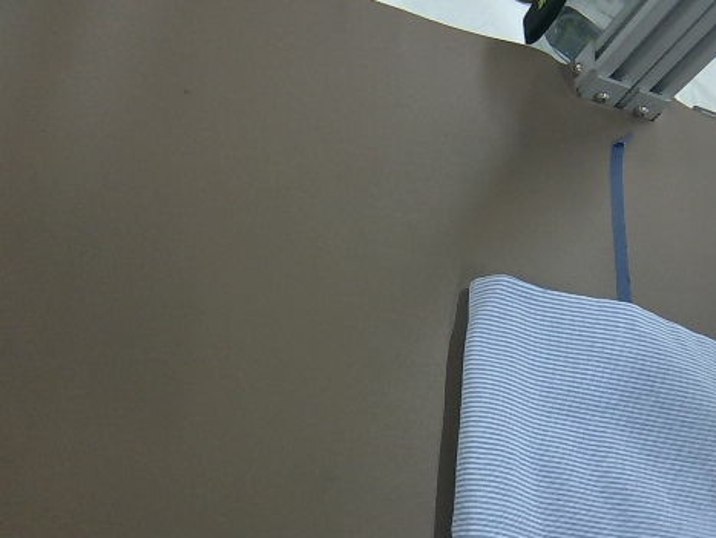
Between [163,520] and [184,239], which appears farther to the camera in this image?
[184,239]

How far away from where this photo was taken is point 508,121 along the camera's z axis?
18.21 inches

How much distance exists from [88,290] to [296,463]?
0.124 meters

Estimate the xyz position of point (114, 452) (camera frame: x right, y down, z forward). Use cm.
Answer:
(-10.3, 7.8, 30.5)

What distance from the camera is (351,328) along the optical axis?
1.195 feet

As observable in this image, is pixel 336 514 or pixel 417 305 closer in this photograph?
pixel 336 514

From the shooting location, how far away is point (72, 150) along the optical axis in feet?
1.187

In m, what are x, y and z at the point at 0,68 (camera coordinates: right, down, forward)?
(-0.179, -0.101, 0.371)

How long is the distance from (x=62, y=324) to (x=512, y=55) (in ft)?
1.104

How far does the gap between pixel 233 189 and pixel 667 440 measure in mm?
272

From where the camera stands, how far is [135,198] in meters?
0.360

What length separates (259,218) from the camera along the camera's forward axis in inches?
14.83

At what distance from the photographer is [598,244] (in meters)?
0.440

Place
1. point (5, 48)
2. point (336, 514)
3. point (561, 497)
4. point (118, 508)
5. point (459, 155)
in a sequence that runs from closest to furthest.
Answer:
point (118, 508), point (336, 514), point (561, 497), point (5, 48), point (459, 155)

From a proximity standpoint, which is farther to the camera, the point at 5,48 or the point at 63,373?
the point at 5,48

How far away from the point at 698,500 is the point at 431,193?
22.5 cm

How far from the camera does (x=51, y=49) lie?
384 millimetres

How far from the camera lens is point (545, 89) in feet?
1.593

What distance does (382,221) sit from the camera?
0.399 meters

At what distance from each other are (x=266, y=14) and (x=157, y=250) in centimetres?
17.5

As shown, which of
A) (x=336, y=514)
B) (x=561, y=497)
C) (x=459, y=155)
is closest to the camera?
(x=336, y=514)

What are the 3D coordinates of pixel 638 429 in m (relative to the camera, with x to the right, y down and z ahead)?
(0.154, 0.088, 0.382)

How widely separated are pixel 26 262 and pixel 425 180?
0.708 ft
